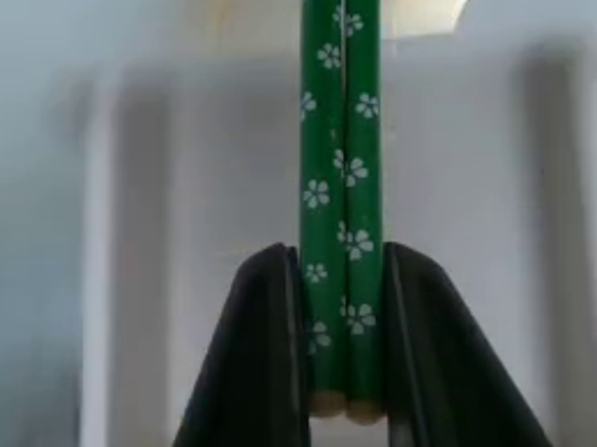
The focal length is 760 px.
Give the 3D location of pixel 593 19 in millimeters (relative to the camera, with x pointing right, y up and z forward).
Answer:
(165, 114, 436)

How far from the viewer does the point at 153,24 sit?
42.4 cm

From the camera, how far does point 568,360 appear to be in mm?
561

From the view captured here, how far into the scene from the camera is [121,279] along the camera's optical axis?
22.01 inches

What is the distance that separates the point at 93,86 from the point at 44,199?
0.31m

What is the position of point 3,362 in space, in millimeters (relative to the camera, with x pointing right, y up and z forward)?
(-419, -197, 1041)

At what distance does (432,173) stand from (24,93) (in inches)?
12.44

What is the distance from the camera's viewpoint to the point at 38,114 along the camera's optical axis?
0.55 metres

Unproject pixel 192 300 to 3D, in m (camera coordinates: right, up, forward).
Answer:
(-0.093, -0.067, 0.647)

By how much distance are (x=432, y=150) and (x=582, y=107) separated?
14.8 centimetres

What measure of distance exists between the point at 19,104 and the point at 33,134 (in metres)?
0.07

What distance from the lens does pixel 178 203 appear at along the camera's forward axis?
26.01 inches

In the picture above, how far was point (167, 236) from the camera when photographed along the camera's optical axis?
645 mm

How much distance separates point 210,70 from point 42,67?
104mm

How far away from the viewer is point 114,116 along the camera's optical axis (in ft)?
1.79

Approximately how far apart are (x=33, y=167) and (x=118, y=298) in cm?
19.0

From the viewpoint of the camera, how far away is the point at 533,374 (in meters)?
0.58

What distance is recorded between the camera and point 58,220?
33.85 inches
